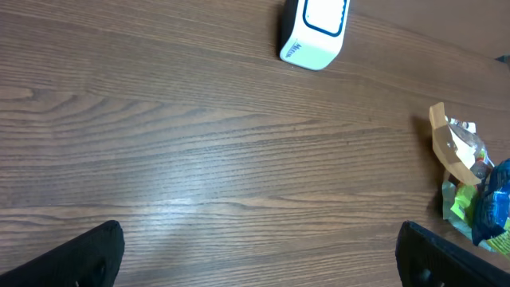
Relative to where the jaws point in the wrist view, the white scanner @ (314,18) is 72 millimetres up.
Measured sideways from the fingers, the position of the white scanner @ (314,18) is 85 millimetres right.
Along where the gripper points, the separation between its tips and the white scanner @ (314,18) is 347 millimetres.
